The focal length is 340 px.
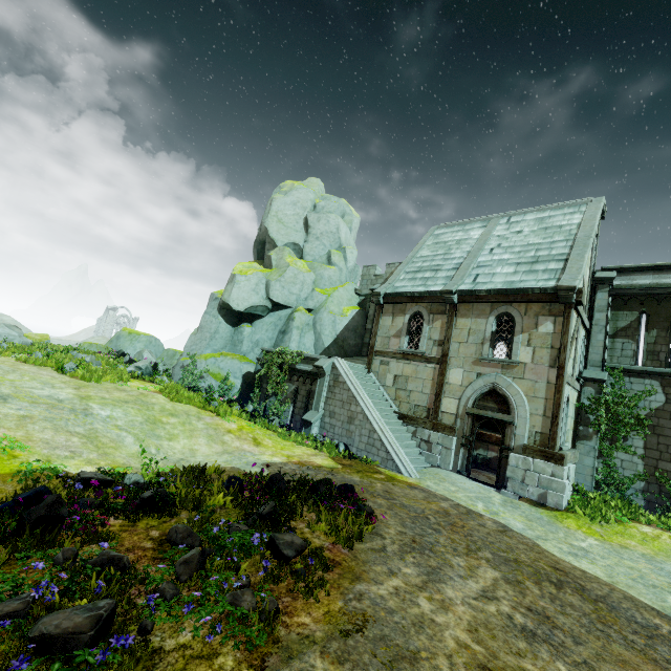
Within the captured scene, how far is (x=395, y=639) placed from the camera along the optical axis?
159 inches

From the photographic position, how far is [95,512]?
5.40m

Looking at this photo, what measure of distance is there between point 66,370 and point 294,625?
40.3 ft

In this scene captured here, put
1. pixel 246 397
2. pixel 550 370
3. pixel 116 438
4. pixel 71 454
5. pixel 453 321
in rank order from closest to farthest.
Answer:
pixel 71 454 < pixel 116 438 < pixel 550 370 < pixel 453 321 < pixel 246 397

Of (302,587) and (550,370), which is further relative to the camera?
(550,370)

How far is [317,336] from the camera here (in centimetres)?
2169

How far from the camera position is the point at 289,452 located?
39.2 ft

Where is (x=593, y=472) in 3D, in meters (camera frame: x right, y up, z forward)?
(10.38, -5.49, 13.47)

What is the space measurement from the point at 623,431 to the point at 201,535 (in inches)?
632

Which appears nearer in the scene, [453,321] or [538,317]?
[538,317]

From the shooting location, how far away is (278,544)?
5.22 meters

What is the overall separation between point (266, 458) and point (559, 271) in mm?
12828

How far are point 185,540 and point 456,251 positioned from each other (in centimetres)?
1713

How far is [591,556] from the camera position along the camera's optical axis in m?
7.91

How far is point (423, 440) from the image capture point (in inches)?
560

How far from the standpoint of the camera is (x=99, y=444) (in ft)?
27.3

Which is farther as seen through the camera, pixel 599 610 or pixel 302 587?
pixel 599 610

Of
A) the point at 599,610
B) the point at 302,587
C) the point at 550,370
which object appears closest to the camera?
the point at 302,587

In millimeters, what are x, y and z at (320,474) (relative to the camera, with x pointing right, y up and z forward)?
(-457, -4176, 10086)

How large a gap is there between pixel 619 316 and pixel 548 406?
6.73m

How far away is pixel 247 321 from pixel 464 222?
14.9 metres

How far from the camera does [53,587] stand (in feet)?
11.7

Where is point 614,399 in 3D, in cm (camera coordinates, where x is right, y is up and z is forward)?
(1157, -267, 1390)
